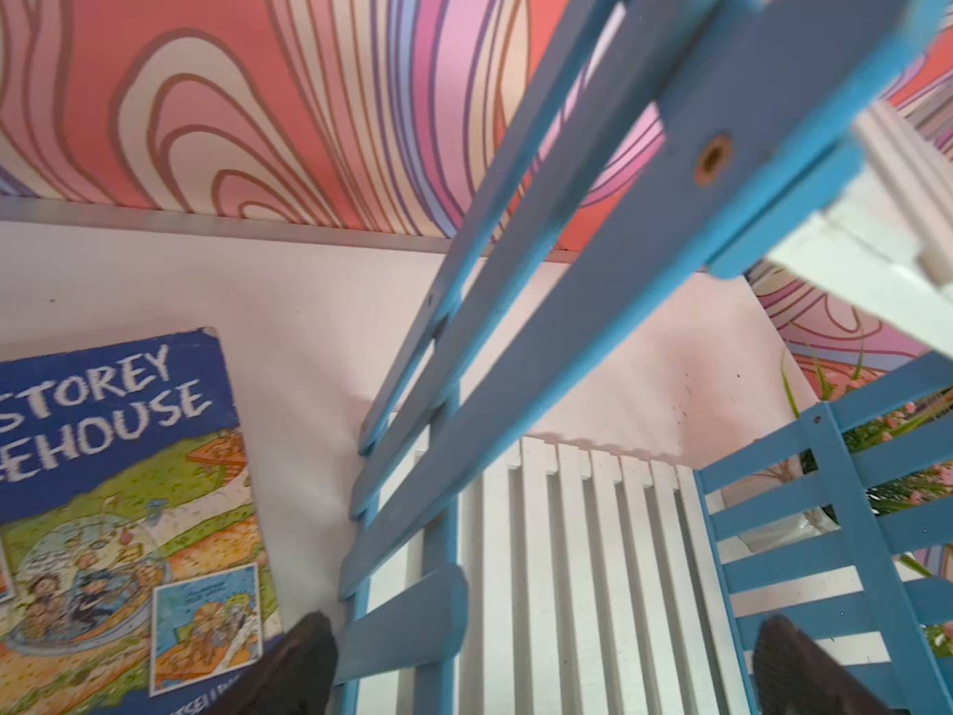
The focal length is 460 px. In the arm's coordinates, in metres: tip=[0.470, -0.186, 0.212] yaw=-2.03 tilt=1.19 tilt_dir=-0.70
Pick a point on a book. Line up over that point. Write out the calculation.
Book: pixel (78, 598)
Spot straight below the gripper: (457, 668)
Offset right in the picture ≈ -0.113 m
Offset up in the picture ≈ 0.029 m
Picture right, in the arm's axes = (cos(yaw), sin(yaw)) = (cos(-2.03), sin(-2.03)) = (-0.443, -0.896)
Picture up, in the arm's axes = (-sin(yaw), cos(yaw)) = (0.896, -0.443)
Move = offset right × picture right + offset up × picture up = -0.113 × (-0.443, -0.896) + 0.029 × (0.896, -0.443) = (0.076, 0.088) m
New position = tip + move = (0.470, -0.186) + (0.076, 0.088) = (0.546, -0.098) m
Distance to move = √(0.076² + 0.088²) = 0.116 m
Lined up already (within 0.02 m)? 0.116 ≥ 0.02, so no
